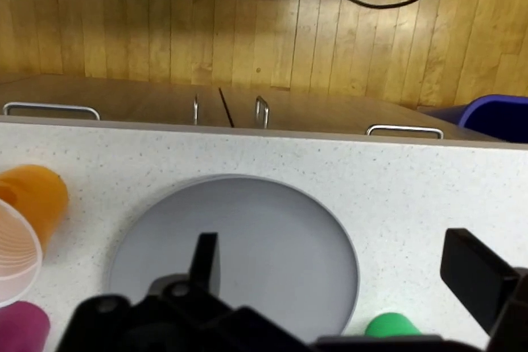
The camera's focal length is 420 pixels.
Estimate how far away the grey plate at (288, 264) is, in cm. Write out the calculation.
True size ≈ 24.4 cm
Opposite edges: (132, 226), (357, 277)
Size in the image = √((357 − 132)² + (277 − 226)²) = 231 px
Depth = focal length × true size ÷ size in the image = 420 × 24.4 ÷ 231 = 44.4 cm
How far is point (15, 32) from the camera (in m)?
1.077
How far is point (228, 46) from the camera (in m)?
1.178
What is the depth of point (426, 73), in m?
1.295
